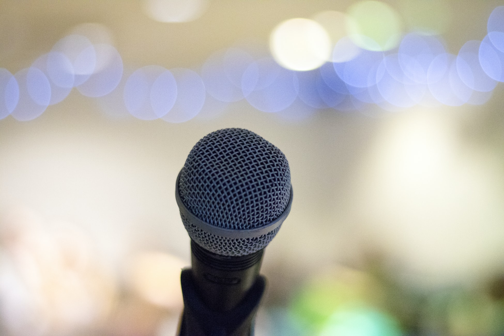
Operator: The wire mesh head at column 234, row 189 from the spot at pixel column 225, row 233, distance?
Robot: 1.9 centimetres.
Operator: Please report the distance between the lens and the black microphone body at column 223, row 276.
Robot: 20.5 centimetres.
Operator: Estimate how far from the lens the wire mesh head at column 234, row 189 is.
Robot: 18.4 centimetres.
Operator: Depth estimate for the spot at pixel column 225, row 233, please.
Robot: 18.2 centimetres.
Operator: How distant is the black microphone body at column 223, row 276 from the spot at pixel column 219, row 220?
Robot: 3.6 centimetres.
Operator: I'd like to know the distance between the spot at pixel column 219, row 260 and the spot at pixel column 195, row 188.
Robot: 3.7 centimetres.
